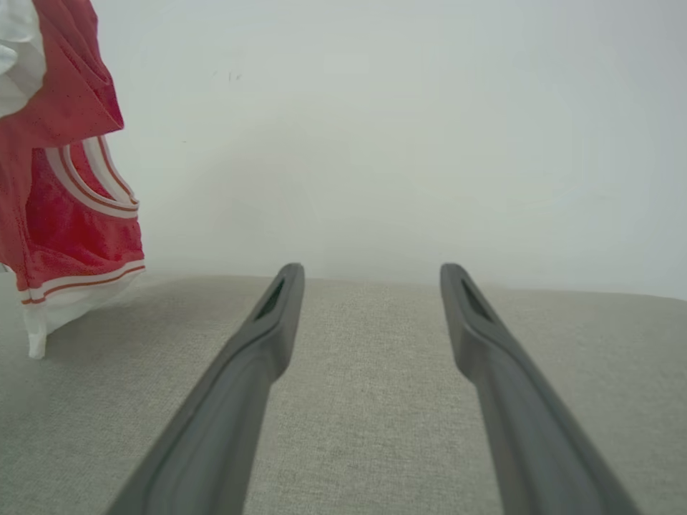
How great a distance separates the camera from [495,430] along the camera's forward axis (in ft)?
0.22

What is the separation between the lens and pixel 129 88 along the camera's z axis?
555 millimetres

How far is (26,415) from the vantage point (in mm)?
285

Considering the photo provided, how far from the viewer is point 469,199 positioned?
1.714ft

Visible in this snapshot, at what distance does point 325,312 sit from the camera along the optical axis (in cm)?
38.8

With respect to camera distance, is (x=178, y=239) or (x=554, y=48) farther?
(x=178, y=239)

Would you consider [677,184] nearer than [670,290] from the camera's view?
Yes

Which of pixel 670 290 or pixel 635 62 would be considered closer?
pixel 635 62

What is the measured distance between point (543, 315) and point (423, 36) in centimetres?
37.8

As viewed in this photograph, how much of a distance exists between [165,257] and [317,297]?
0.41 meters

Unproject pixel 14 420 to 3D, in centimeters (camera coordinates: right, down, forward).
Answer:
(-26.2, 13.0, 28.2)

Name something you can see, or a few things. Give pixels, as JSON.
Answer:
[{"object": "garment", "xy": [68, 215]}]

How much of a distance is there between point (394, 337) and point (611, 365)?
0.19 m

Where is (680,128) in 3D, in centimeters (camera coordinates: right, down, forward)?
(45.6, -17.5, 42.5)

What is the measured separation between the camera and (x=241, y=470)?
0.219ft

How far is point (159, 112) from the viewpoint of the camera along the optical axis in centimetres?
56.3

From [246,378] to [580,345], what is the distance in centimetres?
34.3

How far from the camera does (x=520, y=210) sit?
0.52 m
